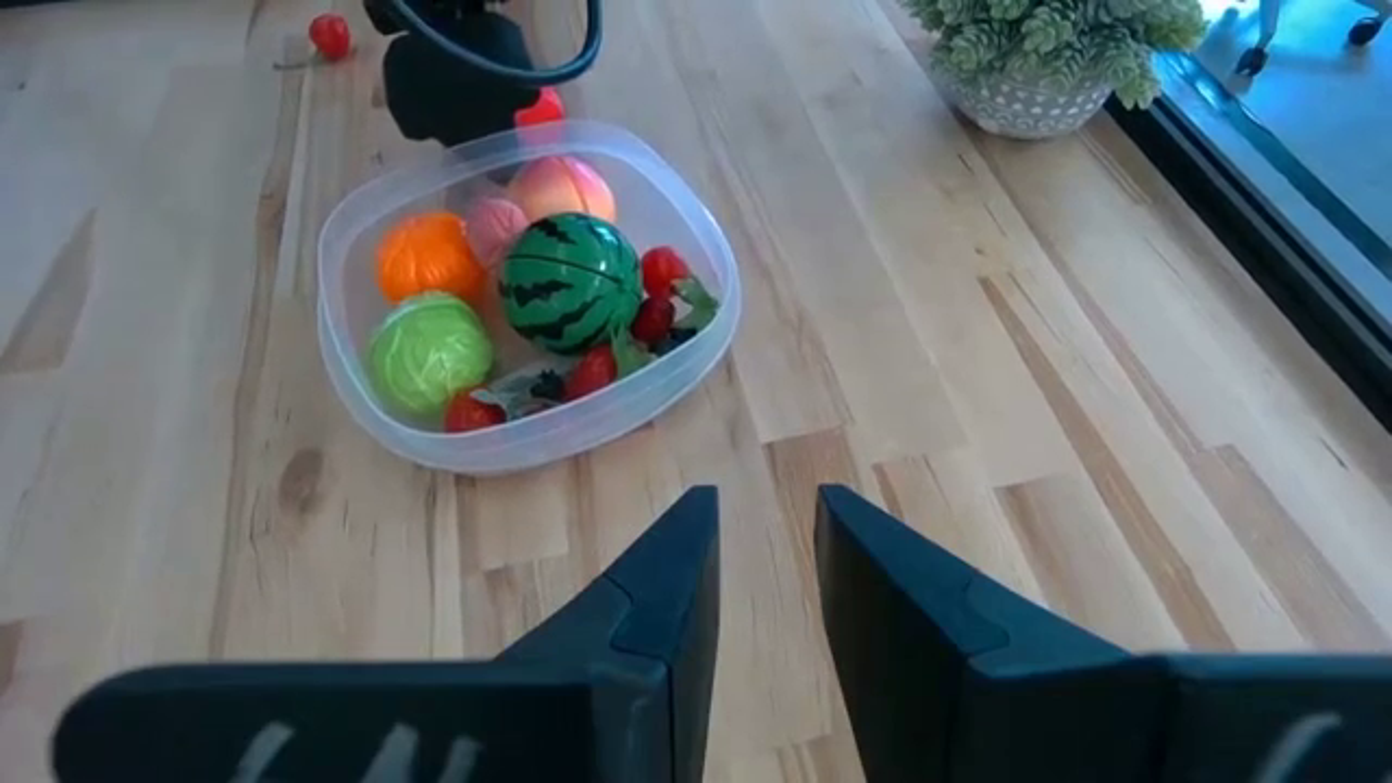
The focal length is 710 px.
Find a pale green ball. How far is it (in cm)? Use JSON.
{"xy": [427, 349], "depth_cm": 28.9}
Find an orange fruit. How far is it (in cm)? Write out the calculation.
Location: (427, 262)
Endpoints: (377, 256), (473, 256)
Span in the image = 473 - 377 = 96 px
True span ≈ 4.4 cm
Depth = focal length × true span / span in the image = 710 × 4.4 / 96 = 32.5 cm
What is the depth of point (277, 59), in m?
0.478
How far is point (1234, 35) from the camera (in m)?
2.451
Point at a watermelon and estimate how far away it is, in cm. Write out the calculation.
Location: (568, 281)
Endpoints: (501, 283), (640, 283)
Span in the image = 640 - 501 = 139 px
True span ≈ 5.6 cm
Depth = focal length × true span / span in the image = 710 × 5.6 / 139 = 28.6 cm
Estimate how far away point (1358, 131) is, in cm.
217.0
